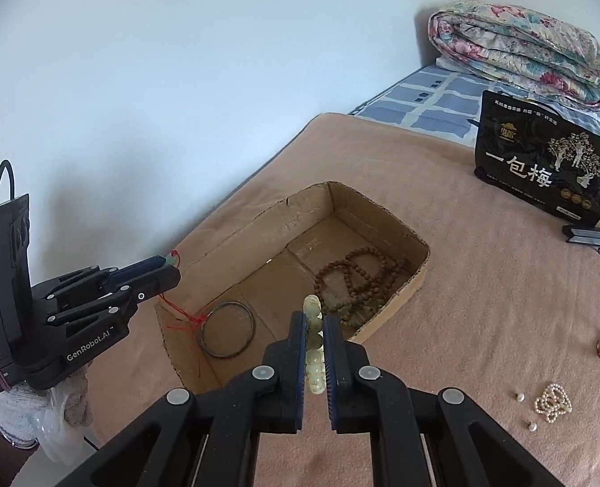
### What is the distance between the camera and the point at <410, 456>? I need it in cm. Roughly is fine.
4 centimetres

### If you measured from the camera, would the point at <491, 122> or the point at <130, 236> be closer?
the point at <491, 122>

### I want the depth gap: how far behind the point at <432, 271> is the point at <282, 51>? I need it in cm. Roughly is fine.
13 centimetres

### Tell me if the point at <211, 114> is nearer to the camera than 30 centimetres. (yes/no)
no

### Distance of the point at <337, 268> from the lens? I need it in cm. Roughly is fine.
31 centimetres

